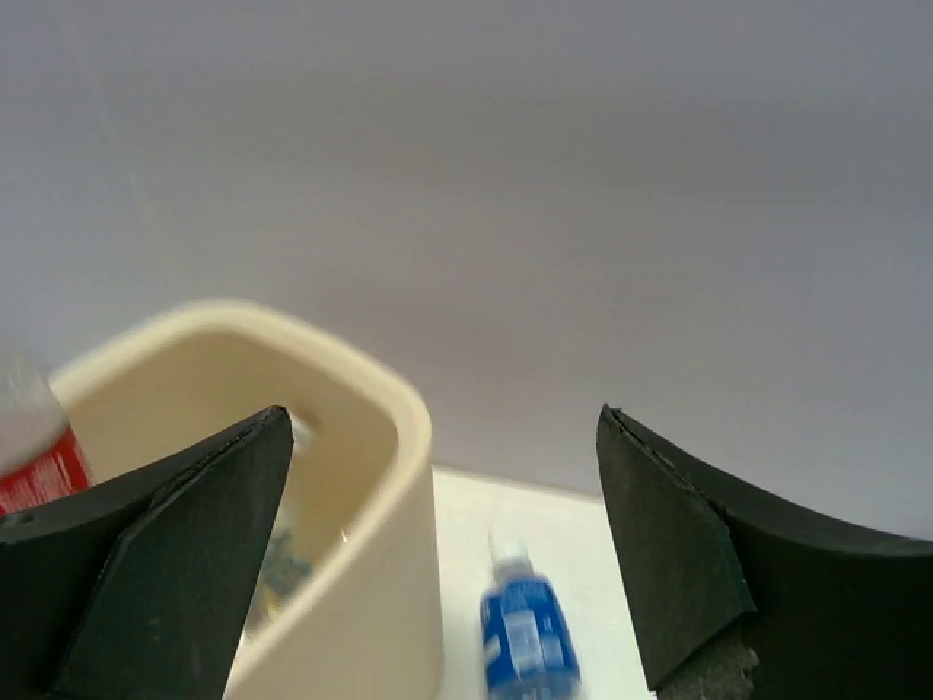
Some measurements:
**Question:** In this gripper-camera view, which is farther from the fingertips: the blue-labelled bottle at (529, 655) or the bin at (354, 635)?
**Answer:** blue-labelled bottle

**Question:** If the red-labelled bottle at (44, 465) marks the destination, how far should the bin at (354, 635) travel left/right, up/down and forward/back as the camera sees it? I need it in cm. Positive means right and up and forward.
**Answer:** -11.4, 9.8, -6.1

